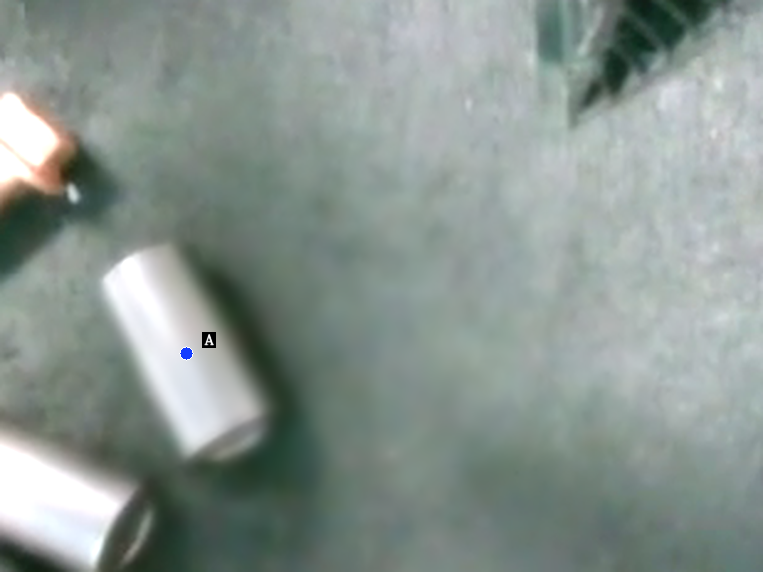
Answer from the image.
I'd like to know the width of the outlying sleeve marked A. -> Probably around 16 mm.
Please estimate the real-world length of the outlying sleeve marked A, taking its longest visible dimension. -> I make the outlying sleeve marked A about 36 mm.
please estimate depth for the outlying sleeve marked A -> Estimated at 175 mm.
